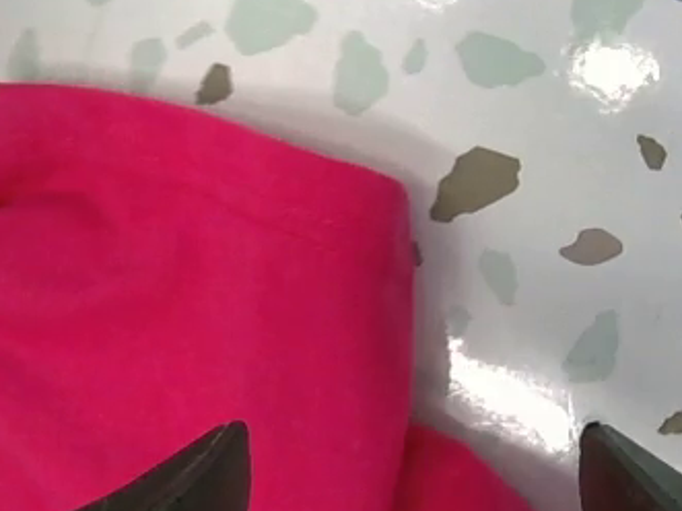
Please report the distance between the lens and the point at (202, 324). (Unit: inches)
Close to 8.7 inches.
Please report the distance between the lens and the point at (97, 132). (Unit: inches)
Close to 9.0 inches.
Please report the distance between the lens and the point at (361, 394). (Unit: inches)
Close to 7.8 inches.
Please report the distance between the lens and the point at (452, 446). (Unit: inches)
Close to 8.0 inches.
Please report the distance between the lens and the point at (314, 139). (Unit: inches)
Close to 8.4 inches.
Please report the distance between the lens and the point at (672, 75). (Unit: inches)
Close to 7.0 inches.
